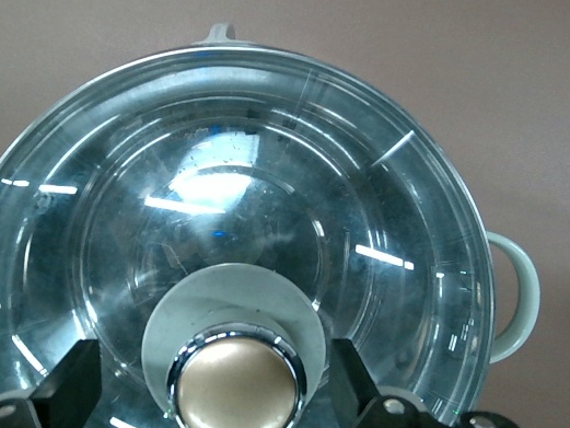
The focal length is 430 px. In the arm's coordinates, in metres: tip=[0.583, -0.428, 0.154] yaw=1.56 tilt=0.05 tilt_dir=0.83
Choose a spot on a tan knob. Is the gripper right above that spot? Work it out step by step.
Tan knob: at (236, 385)
Going straight down, the gripper lands at: (215, 351)
Offset right in the picture ~ 0.008 m
Offset up in the picture ~ 0.004 m
Picture right, in the arm's axes = (cos(yaw), sin(yaw)) = (cos(1.56), sin(1.56)) = (0.011, 1.000)
Picture up, in the arm's axes = (-sin(yaw), cos(yaw)) = (-1.000, 0.011)
Move = offset right * picture right + offset up * picture up = 0.008 * (0.011, 1.000) + 0.004 * (-1.000, 0.011) = (-0.004, 0.008) m
Target = tip + move = (0.583, -0.428) + (-0.004, 0.008) = (0.579, -0.420) m
Distance to move = sqrt((-0.004)**2 + 0.008**2) = 0.009 m
Lined up (within 0.02 m)? 0.009 < 0.02, so yes
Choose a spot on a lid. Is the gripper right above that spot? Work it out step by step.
Lid: at (198, 158)
Going straight down, the gripper lands at: (215, 351)
Offset right in the picture ~ -0.009 m
Offset up in the picture ~ 0.072 m
Picture right, in the arm's axes = (cos(yaw), sin(yaw)) = (cos(1.56), sin(1.56)) = (0.011, 1.000)
Picture up, in the arm's axes = (-sin(yaw), cos(yaw)) = (-1.000, 0.011)
Move = offset right * picture right + offset up * picture up = -0.009 * (0.011, 1.000) + 0.072 * (-1.000, 0.011) = (-0.072, -0.008) m
Target = tip + move = (0.583, -0.428) + (-0.072, -0.008) = (0.511, -0.436) m
Distance to move = sqrt((-0.072)**2 + (-0.008)**2) = 0.072 m
Lined up (within 0.02 m)? 0.072 >= 0.02, so no
